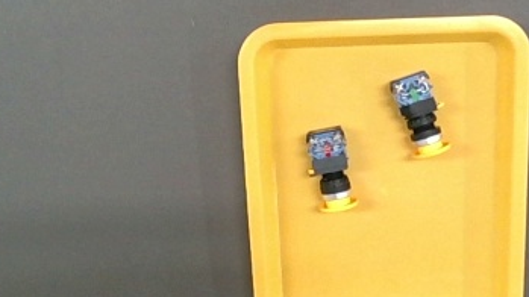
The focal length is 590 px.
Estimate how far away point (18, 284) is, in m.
0.62
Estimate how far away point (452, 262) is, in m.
0.59
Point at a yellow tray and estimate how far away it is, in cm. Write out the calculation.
Pixel: (410, 275)
Edges: (247, 193), (524, 184)
Size in pixels = √((524 - 247)² + (193 - 184)²) = 277 px
True size ≈ 26.1 cm
Depth = focal length × true size / size in pixels = 590 × 26.1 / 277 = 55.6 cm
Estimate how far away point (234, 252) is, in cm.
60.4
